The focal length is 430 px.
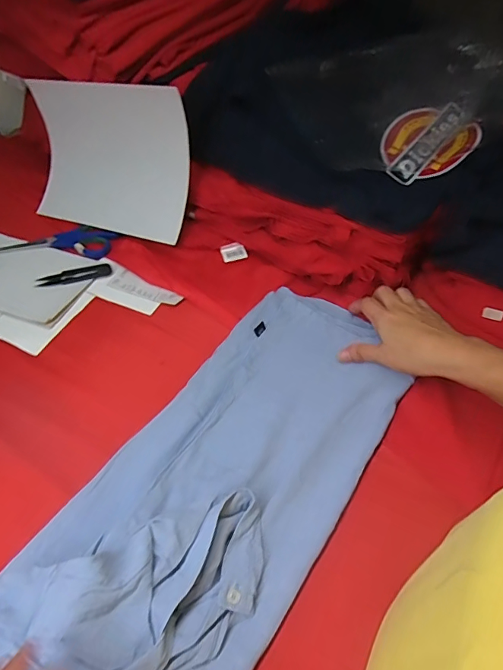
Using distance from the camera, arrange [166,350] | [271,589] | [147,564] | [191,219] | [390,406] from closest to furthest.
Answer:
[147,564], [271,589], [390,406], [166,350], [191,219]

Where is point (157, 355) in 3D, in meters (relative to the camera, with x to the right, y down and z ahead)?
(-0.110, 0.025, 0.510)

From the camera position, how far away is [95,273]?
0.591 m

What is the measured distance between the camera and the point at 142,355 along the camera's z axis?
1.677 feet

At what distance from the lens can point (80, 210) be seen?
0.677 m

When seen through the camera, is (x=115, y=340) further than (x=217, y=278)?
No

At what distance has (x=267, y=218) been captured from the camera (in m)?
0.575

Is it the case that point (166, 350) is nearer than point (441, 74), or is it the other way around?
point (166, 350)

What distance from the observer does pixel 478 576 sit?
21.5 cm

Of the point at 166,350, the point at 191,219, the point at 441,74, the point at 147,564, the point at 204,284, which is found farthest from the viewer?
the point at 441,74

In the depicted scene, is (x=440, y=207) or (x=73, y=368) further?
(x=440, y=207)

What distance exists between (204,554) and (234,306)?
292 mm

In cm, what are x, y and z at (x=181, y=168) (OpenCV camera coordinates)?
(-9.6, -22.7, 59.0)

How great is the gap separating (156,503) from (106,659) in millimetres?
111

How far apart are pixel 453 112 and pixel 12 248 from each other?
0.698m

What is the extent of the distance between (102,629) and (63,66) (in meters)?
0.630

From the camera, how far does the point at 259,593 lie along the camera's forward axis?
1.153ft

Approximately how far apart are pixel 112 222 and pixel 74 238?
70 mm

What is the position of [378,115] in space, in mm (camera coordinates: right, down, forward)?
(189, -328, 647)

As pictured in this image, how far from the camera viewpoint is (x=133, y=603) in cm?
31.1

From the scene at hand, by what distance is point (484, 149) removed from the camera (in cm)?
59.9

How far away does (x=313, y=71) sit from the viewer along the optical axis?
2.163 ft

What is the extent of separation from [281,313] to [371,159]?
27.4 cm
